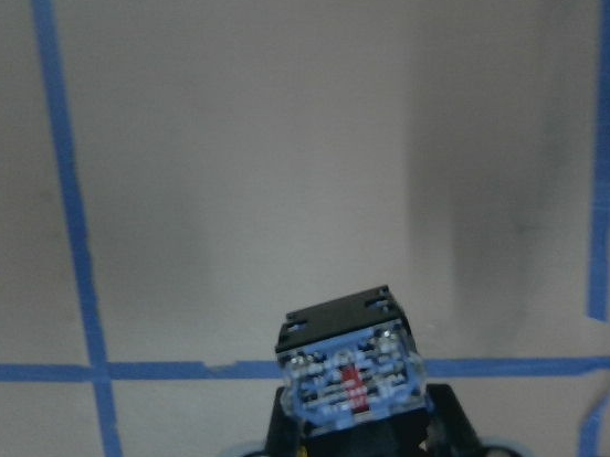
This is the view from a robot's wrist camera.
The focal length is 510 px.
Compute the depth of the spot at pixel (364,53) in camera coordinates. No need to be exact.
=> I'd estimate 22 cm.
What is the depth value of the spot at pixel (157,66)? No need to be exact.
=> The depth is 23 cm.
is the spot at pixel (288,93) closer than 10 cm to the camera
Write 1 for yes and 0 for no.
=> 0
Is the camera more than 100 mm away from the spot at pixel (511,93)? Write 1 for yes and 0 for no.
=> 1
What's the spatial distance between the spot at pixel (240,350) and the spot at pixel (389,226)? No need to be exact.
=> I get 10 cm.
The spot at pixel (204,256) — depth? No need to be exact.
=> Around 25 cm.
